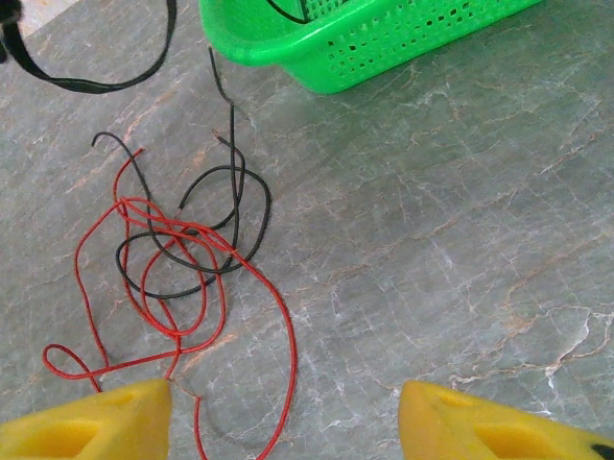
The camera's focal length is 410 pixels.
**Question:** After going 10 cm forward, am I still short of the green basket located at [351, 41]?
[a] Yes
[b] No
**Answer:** a

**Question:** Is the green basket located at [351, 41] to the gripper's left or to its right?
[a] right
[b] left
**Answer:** a

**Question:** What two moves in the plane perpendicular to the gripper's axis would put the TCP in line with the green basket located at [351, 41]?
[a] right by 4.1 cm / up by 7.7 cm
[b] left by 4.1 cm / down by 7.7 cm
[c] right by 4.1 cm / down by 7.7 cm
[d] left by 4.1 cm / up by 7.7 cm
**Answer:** a

